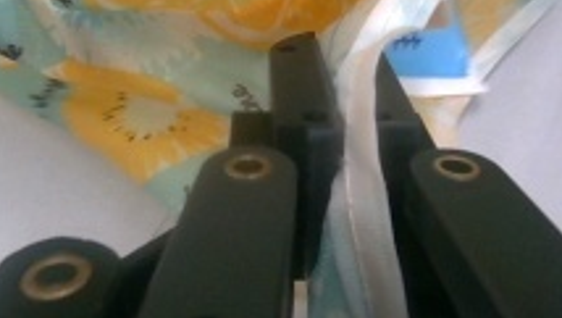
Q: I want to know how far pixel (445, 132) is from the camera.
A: 7.3 inches
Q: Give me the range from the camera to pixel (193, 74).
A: 6.2 inches
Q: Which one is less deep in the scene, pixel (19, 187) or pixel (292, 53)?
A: pixel (292, 53)
